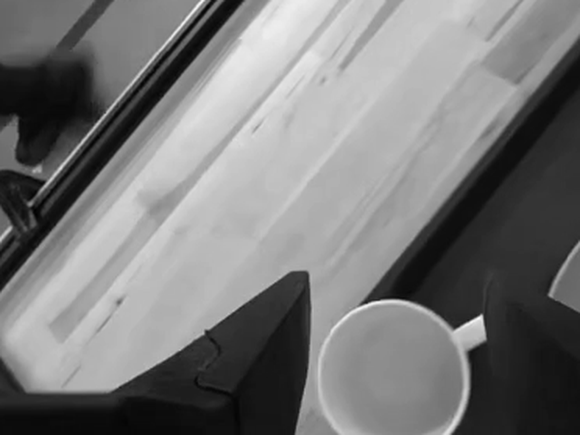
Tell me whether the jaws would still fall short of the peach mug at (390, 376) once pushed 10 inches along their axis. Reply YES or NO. NO
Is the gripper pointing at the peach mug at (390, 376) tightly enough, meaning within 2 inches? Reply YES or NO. NO
